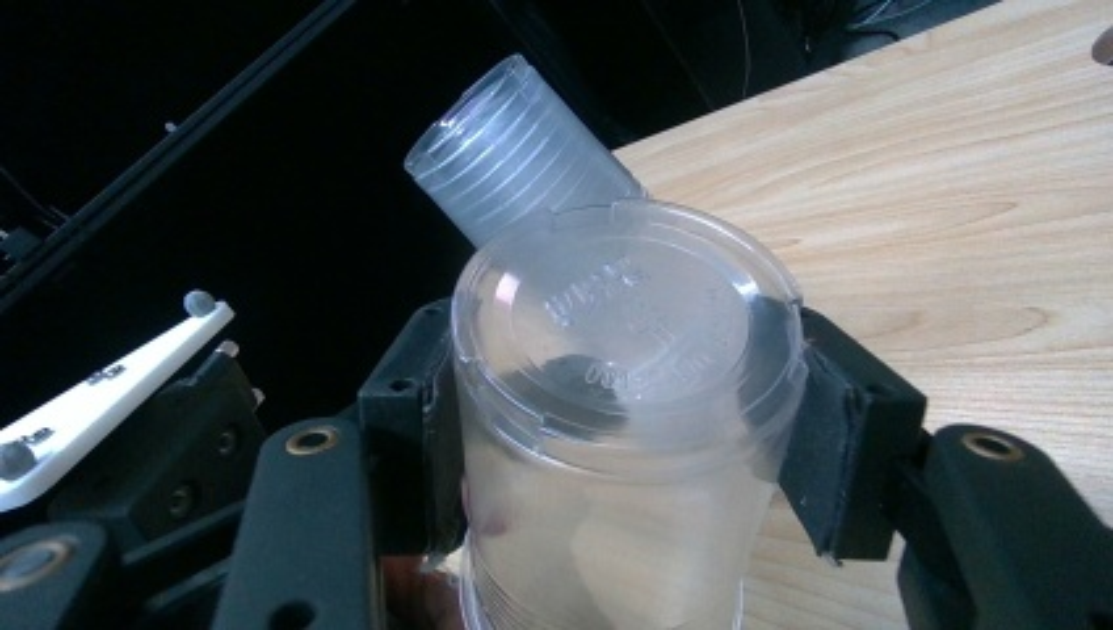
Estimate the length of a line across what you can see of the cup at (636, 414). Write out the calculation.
True size ≈ 5.0 cm
Edges: (463, 414), (794, 414)
Apparent size = 794 - 463 = 331 px
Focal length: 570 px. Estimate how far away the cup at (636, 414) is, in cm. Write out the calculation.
Depth = focal length × true size / apparent size = 570 × 5.0 / 331 = 8.6 cm
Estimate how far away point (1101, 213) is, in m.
0.22
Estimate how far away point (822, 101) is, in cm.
40.6
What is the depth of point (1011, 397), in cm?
19.4
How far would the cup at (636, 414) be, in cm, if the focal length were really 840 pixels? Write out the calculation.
Depth = focal length × true size / apparent size = 840 × 5.0 / 331 = 12.7 cm
